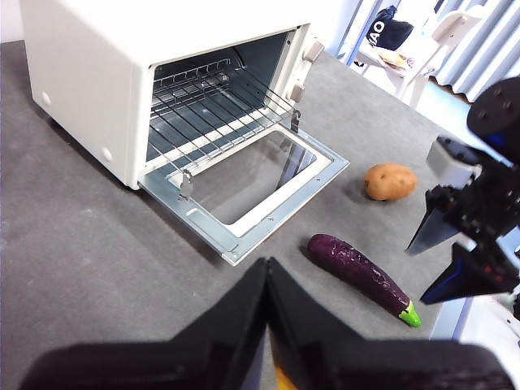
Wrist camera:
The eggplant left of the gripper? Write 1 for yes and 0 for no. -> 0
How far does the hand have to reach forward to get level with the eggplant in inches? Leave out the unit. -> 12
